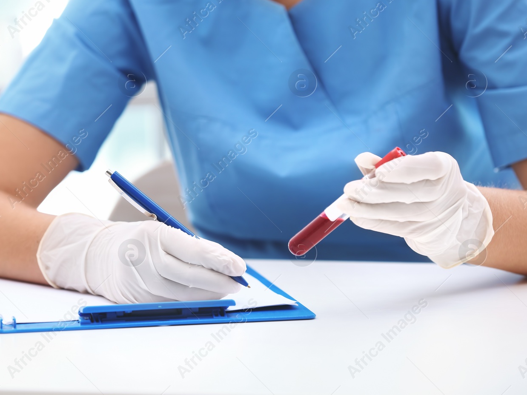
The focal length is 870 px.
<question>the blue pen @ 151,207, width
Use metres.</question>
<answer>0.01 metres wide.</answer>
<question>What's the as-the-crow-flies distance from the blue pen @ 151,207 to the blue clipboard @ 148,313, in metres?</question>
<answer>0.08 metres or so.</answer>
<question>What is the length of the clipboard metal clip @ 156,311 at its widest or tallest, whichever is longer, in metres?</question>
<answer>About 0.10 metres, I think.</answer>
